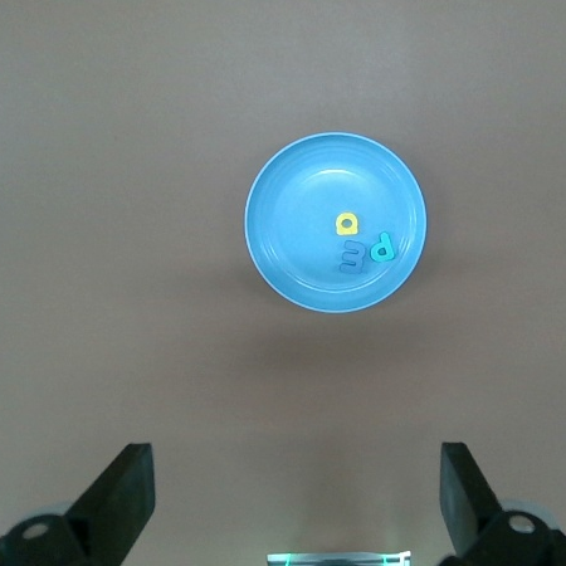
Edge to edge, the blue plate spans 19.5cm.
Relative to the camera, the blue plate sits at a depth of 54.7cm.
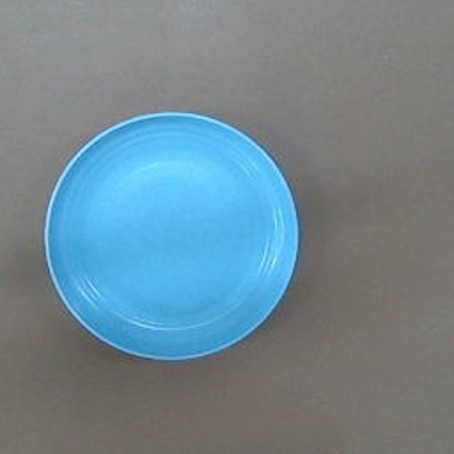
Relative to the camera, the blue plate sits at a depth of 55.6cm.
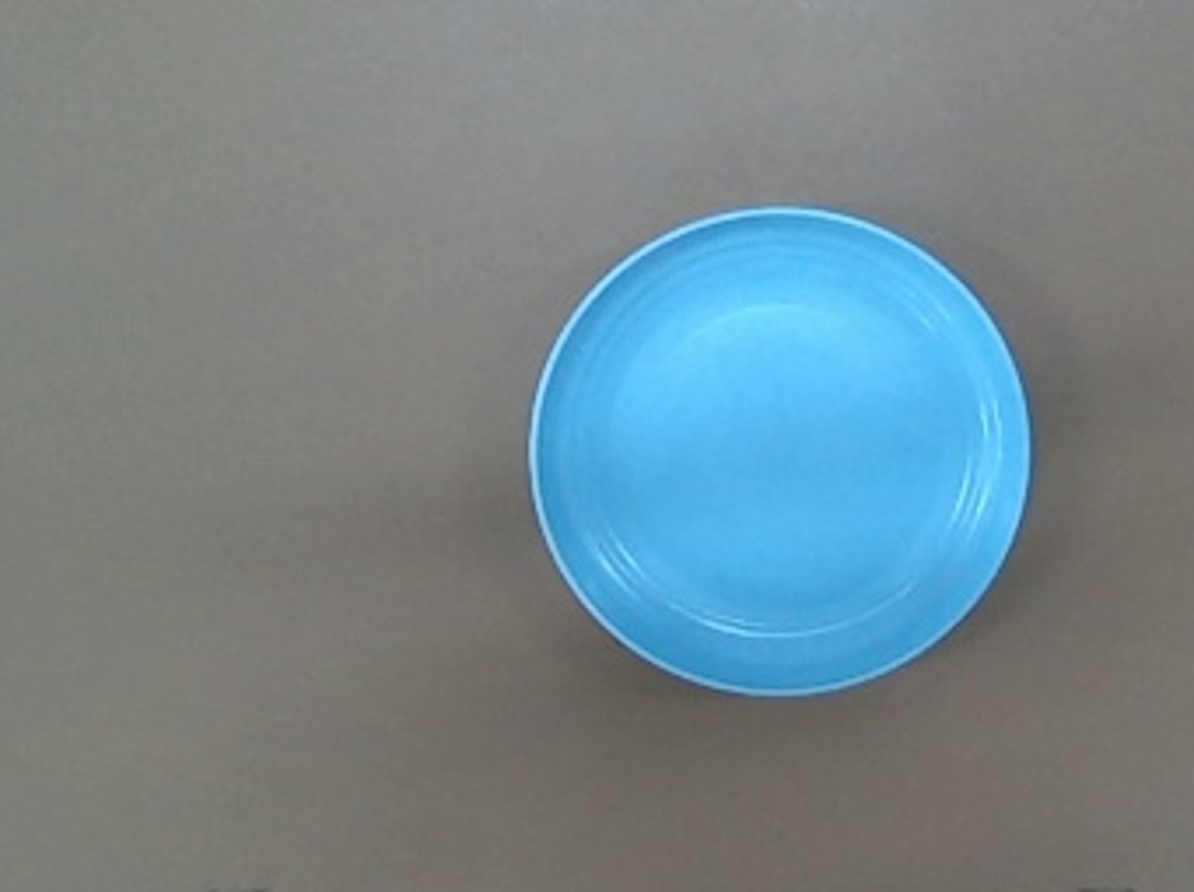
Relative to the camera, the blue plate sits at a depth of 55.5cm.
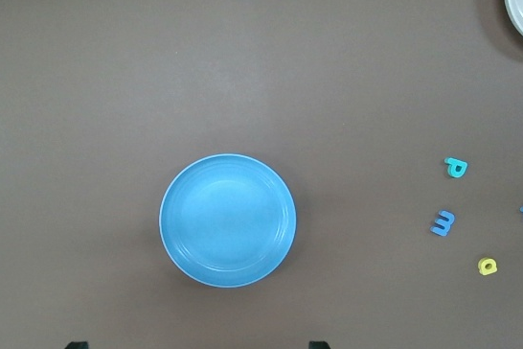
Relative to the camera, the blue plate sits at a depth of 55.5cm.
